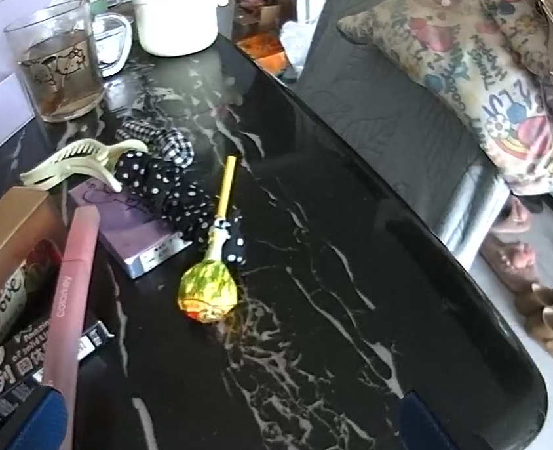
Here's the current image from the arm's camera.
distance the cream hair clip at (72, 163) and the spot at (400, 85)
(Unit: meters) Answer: 0.366m
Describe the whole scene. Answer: A glossy black table with white marble-like veins holds a number of small items, including hair accessories, a wrapped sweet, small boxes, a pink tube and a glass mug. Beside the table is a grey padded surface with a colourful patterned cushion on it, and some footwear sits on the pale floor.
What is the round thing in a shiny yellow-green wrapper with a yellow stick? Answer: A wrapped lollipop
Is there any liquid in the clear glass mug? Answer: Yes, the glass mug has some brownish liquid in it.
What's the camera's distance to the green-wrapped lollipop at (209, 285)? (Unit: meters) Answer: 0.176m
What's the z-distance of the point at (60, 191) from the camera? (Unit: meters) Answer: 0.269m
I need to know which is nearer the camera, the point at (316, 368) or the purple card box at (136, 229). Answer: the point at (316, 368)
